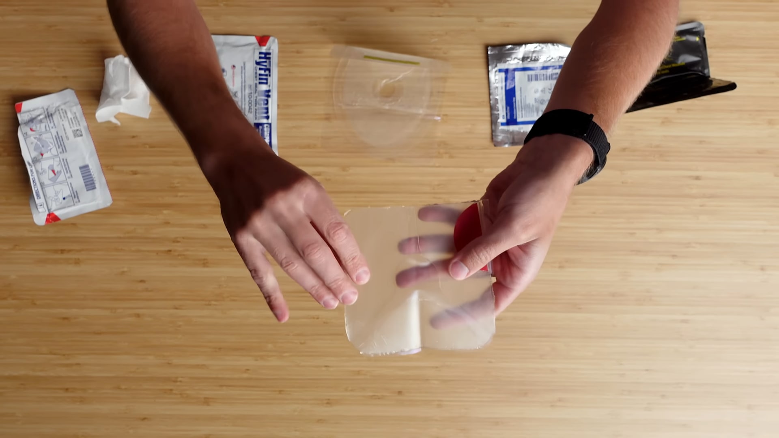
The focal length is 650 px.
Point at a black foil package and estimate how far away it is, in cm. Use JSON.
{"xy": [682, 71], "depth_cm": 77.7}
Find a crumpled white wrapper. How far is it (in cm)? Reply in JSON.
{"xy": [122, 91], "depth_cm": 75.1}
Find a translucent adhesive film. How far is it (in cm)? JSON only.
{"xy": [415, 285], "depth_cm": 59.8}
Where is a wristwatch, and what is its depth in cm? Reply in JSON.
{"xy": [574, 130], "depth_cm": 62.0}
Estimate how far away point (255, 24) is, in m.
0.78
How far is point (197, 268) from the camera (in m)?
0.75
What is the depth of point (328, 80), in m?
0.78
